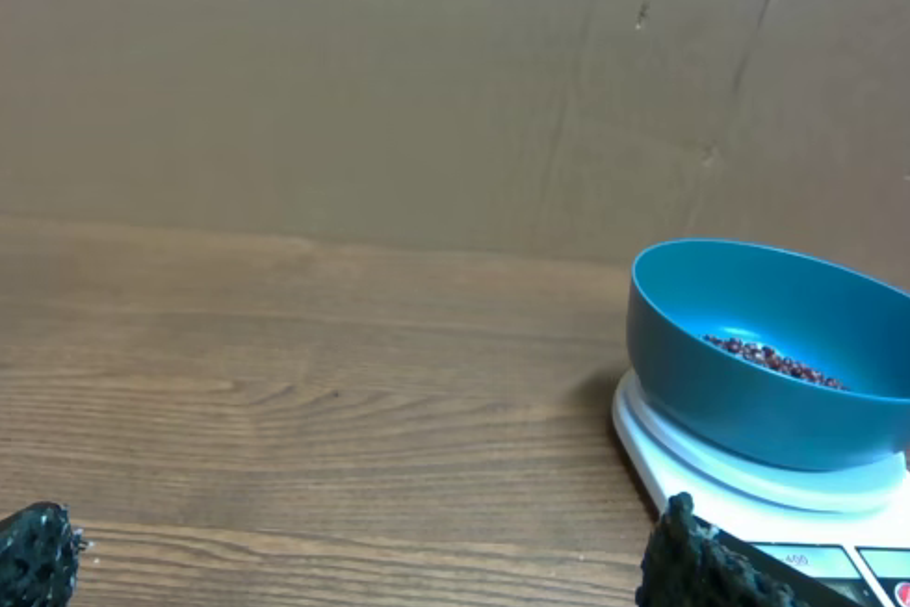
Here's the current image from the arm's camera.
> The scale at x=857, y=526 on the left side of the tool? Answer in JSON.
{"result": false}
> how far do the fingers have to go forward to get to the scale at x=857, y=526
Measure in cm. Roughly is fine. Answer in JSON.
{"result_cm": 15}
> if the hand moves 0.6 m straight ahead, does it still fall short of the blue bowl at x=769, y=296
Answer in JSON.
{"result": false}
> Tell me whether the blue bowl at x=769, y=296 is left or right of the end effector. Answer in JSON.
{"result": "right"}
